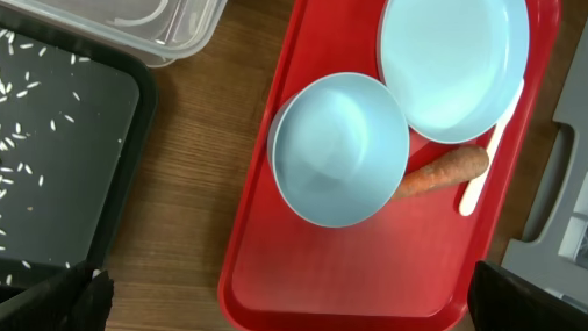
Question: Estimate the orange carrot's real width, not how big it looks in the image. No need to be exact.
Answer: A gripper closing on the orange carrot needs an opening of about 3 centimeters.

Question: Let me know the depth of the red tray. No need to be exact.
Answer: The distance from the camera to the red tray is 38 centimeters.

